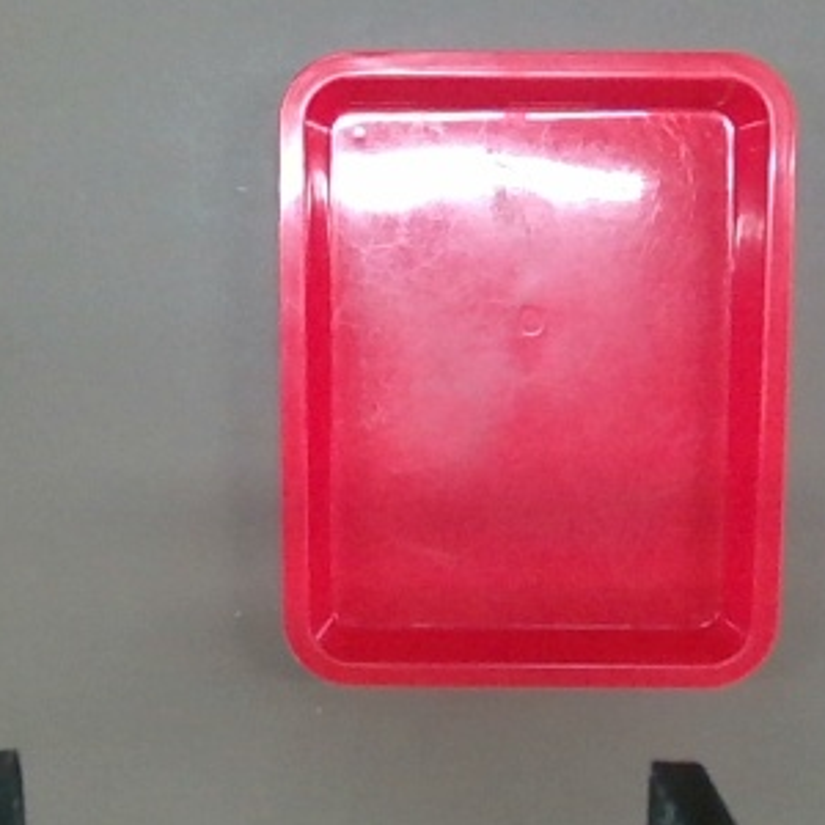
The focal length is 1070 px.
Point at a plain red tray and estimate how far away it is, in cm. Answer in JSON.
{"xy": [534, 246], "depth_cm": 57.4}
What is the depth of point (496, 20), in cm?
56.5
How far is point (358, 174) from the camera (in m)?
0.57
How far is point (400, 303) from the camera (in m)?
0.58
